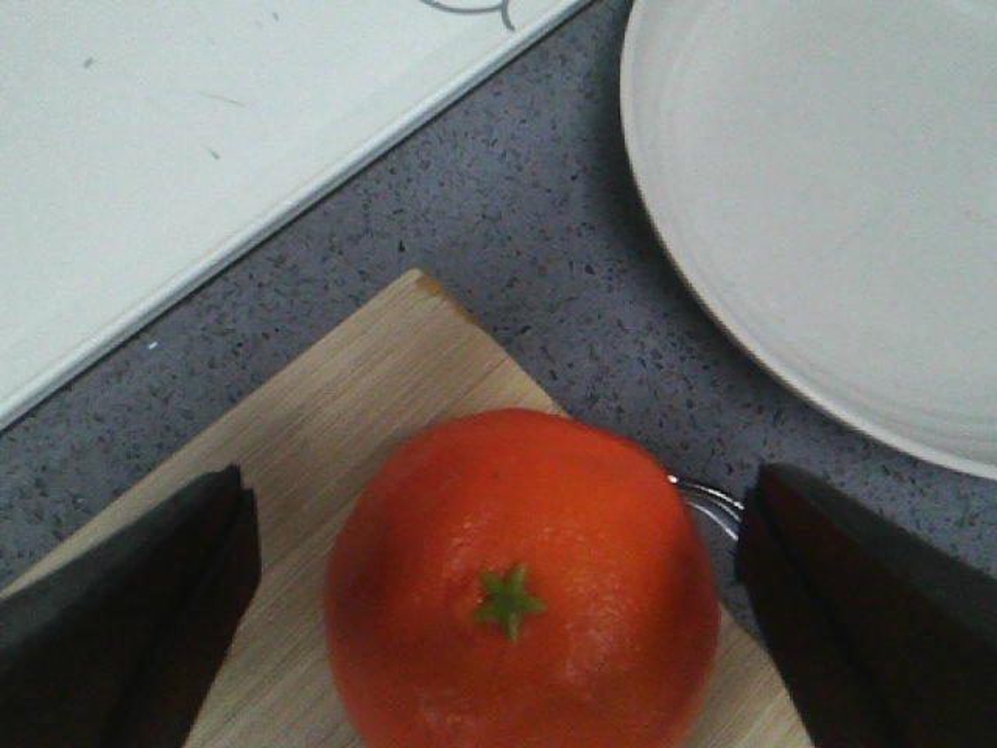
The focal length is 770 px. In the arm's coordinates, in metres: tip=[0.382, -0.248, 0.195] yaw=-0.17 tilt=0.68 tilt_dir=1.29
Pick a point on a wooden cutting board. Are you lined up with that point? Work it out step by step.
Wooden cutting board: at (410, 362)
Spot straight below the gripper: (495, 561)
Error right in the picture ≈ -0.015 m
Error up in the picture ≈ 0.046 m
Picture right, in the arm's axes = (cos(yaw), sin(yaw)) = (cos(-0.17), sin(-0.17)) = (0.986, -0.169)
Picture up, in the arm's axes = (-sin(yaw), cos(yaw)) = (0.169, 0.986)
Move = error right × picture right + error up × picture up = -0.015 × (0.986, -0.169) + 0.046 × (0.169, 0.986) = (-0.007, 0.048) m
Goal = tip + move = (0.382, -0.248) + (-0.007, 0.048) = (0.375, -0.200) m
Length of the move = √((-0.007)² + 0.048²) = 0.049 m
Lined up (within 0.02 m)? 0.049 ≥ 0.02, so no
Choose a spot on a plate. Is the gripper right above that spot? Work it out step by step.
Plate: at (812, 139)
Spot straight below the gripper: (495, 561)
Error right in the picture ≈ 0.098 m
Error up in the picture ≈ 0.124 m
Picture right, in the arm's axes = (cos(yaw), sin(yaw)) = (cos(-0.17), sin(-0.17)) = (0.986, -0.169)
Picture up, in the arm's axes = (-sin(yaw), cos(yaw)) = (0.169, 0.986)
Move = error right × picture right + error up × picture up = 0.098 × (0.986, -0.169) + 0.124 × (0.169, 0.986) = (0.118, 0.106) m
Goal = tip + move = (0.382, -0.248) + (0.118, 0.106) = (0.500, -0.142) m
Length of the move = √(0.118² + 0.106²) = 0.159 m
Lined up (within 0.02 m)? 0.159 ≥ 0.02, so no
